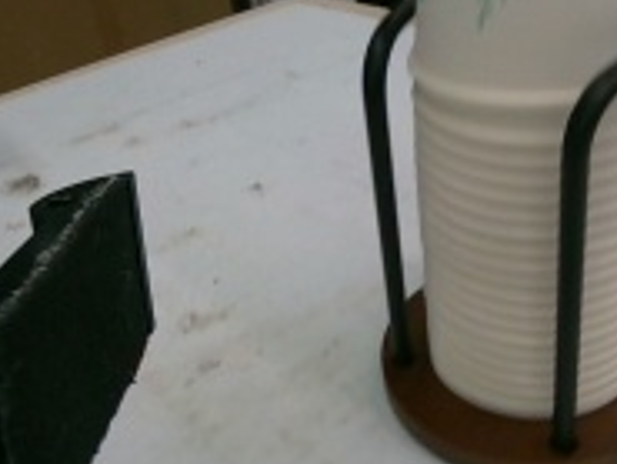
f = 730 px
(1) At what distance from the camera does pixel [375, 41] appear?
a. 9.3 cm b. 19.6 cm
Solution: b
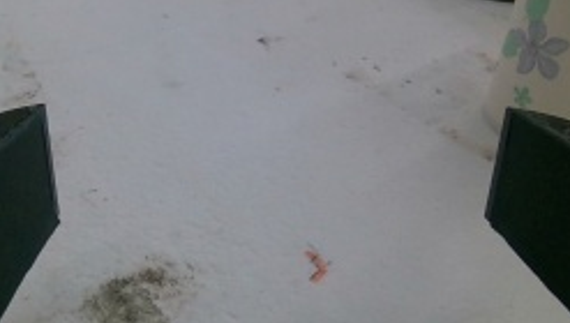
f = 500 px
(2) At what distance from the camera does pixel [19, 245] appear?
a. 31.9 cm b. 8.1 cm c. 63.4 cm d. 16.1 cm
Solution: b
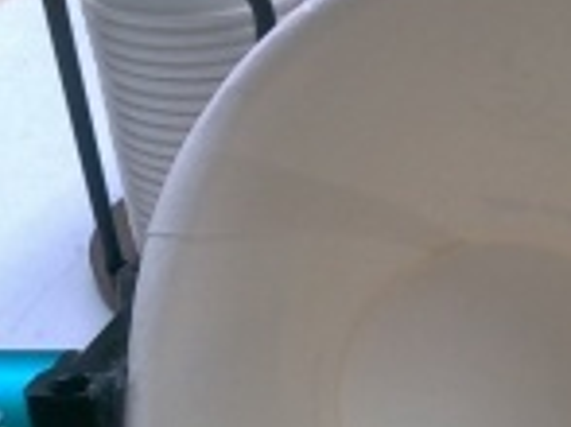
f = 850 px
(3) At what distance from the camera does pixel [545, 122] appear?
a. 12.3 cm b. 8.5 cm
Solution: b
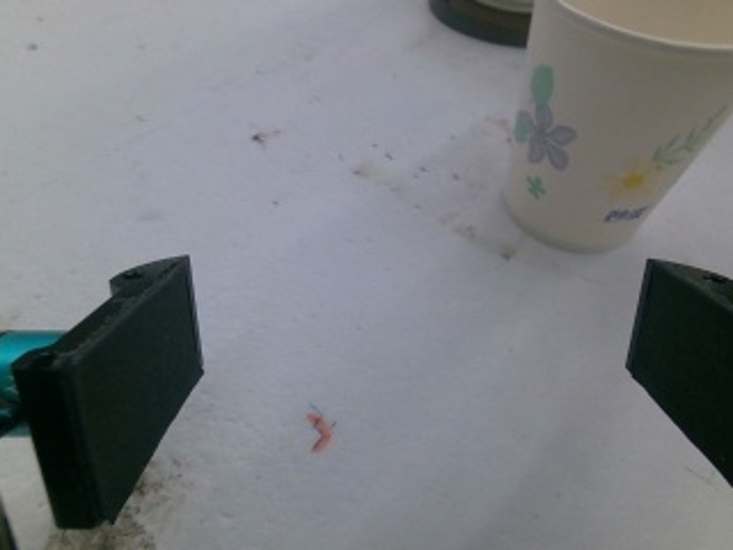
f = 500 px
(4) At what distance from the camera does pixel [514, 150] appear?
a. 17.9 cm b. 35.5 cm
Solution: a
